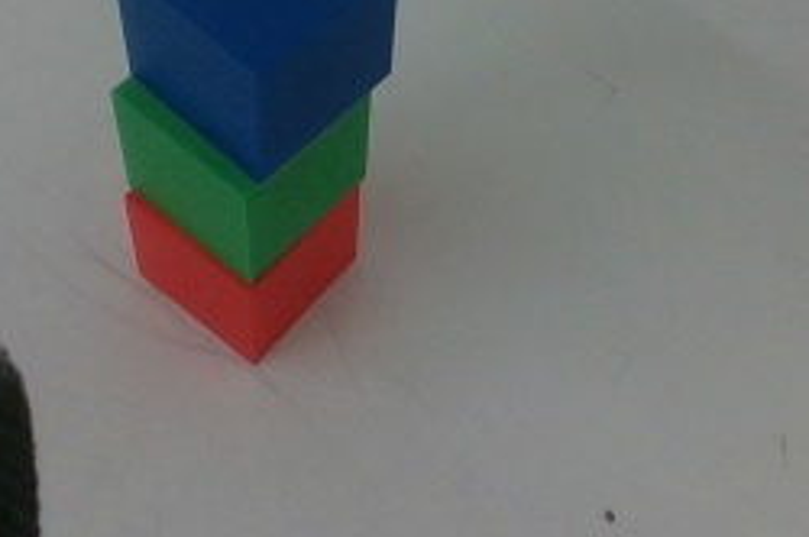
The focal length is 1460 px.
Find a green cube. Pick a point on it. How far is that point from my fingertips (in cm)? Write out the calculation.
Where the fingertips would meet: at (486, 445), depth ≈ 11.9 cm
Green cube: at (244, 218), depth ≈ 38.2 cm
Forward = object depth - fingertip depth = 38.2 - 11.9 = 26.3 cm
Right of the fingertips ≈ -4.9 cm
Down from the fingertips ≈ 1.1 cm
Distance = √(forward² + right² + down²) = √(26.3² + (-4.9)² + 1.1²) = 26.8 cm
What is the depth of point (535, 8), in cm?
54.4
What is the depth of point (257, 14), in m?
0.343
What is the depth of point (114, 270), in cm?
47.4
